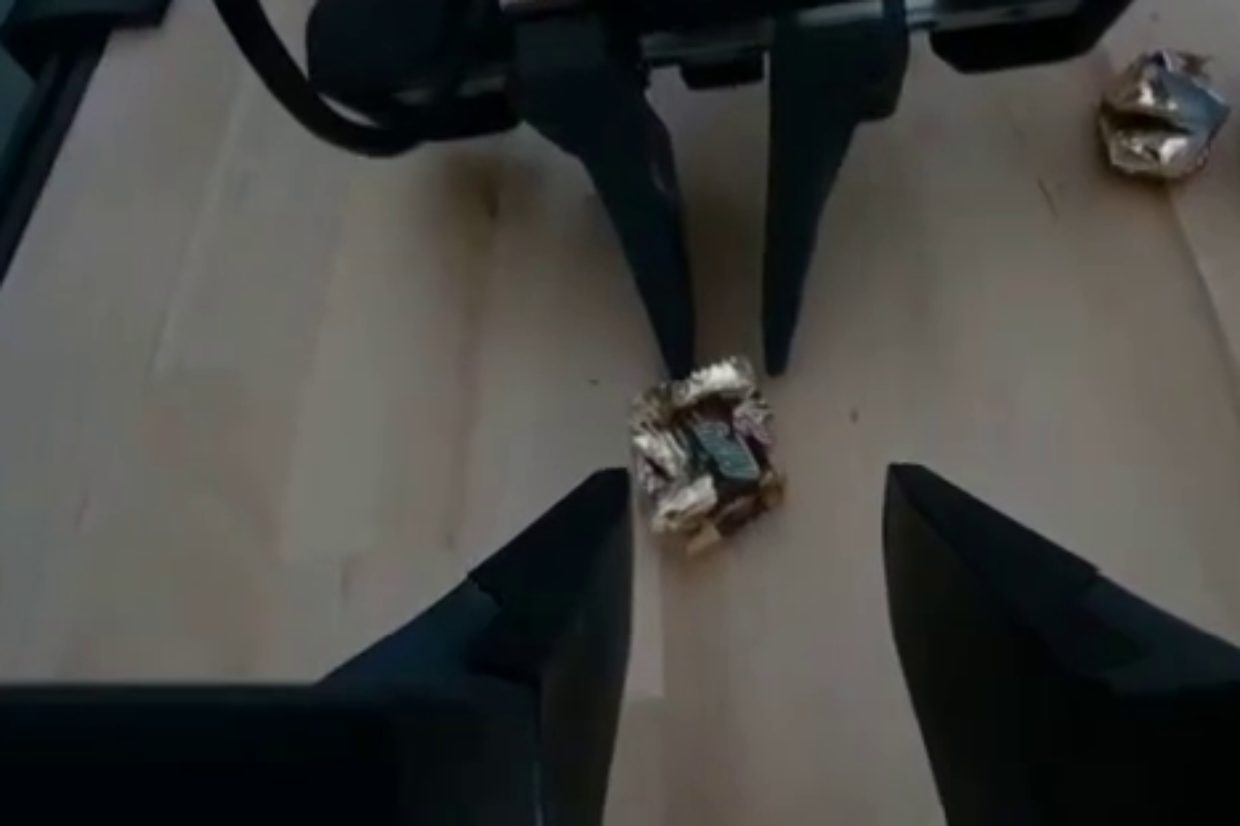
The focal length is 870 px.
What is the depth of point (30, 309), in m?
0.249
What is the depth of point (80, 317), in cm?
24.5
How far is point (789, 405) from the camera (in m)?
0.210
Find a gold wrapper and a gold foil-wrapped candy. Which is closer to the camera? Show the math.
Gold wrapper: pixel (1164, 110), depth ≈ 22.4 cm
Gold foil-wrapped candy: pixel (710, 482), depth ≈ 18.7 cm
Comparison: 18.7 < 22.4
Closer to the camera: gold foil-wrapped candy
